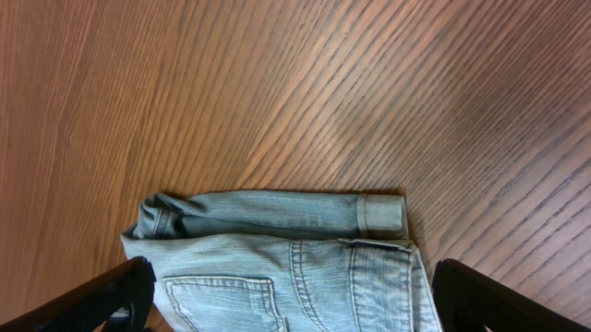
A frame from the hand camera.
the spot at (466, 78) distance to camera:
7.8 inches
camera range to the spot at (64, 270):
16.8 inches
closest between the spot at (90, 249) and the spot at (244, 32):
the spot at (244, 32)
the spot at (466, 78) ↔ the spot at (244, 32) distance:
6.7 inches
measured distance the spot at (445, 270) to the spot at (64, 270):
20.5 inches
